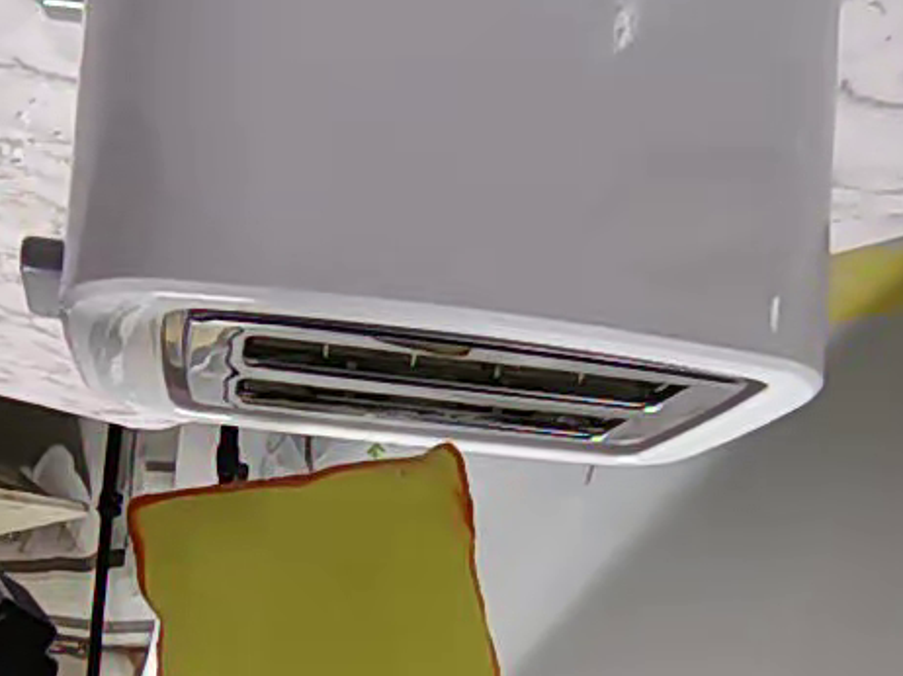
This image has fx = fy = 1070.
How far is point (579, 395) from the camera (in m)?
0.331
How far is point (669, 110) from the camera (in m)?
0.287
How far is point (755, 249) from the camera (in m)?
0.288
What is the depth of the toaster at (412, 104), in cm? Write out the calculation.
Real size ~ 20.9 cm
Edge pixels: (80, 69), (832, 149)
Apparent size = sqrt((832 - 80)**2 + (149 - 69)**2) = 756 px
Depth = focal length * real size / apparent size = 1070 * 20.9 / 756 = 29.6 cm
